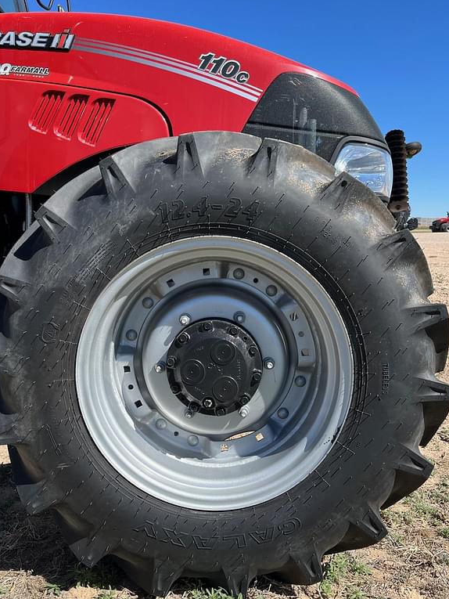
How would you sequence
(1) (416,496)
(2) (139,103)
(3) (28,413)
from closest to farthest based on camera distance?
(3) (28,413), (2) (139,103), (1) (416,496)

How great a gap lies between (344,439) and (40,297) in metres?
1.13

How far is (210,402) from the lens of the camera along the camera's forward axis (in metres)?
1.78

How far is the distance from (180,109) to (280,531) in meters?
1.65

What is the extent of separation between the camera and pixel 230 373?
178cm

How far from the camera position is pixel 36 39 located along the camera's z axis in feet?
6.84

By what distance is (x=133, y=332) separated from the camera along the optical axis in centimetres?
188

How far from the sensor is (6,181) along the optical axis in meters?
2.07

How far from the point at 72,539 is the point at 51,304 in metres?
0.82

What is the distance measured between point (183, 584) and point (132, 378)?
75cm

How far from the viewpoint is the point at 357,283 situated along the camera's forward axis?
1617 millimetres

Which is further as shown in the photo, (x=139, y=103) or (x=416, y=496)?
(x=416, y=496)

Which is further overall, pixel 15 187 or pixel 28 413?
pixel 15 187

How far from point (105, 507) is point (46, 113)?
62.8 inches

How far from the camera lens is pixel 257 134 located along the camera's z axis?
2.05 metres

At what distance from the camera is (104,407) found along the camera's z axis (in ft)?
5.69

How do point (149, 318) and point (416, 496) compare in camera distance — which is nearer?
point (149, 318)

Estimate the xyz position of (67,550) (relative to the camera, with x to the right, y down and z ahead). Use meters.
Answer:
(-0.62, 0.99, 1.93)

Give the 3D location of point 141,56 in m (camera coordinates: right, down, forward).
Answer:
(-0.35, -1.01, 2.00)

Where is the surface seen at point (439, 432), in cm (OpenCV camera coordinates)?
(139, 86, 317)

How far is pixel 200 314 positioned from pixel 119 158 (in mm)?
636

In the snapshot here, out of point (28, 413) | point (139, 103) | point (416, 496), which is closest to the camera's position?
point (28, 413)

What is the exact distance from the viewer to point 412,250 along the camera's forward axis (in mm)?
1633
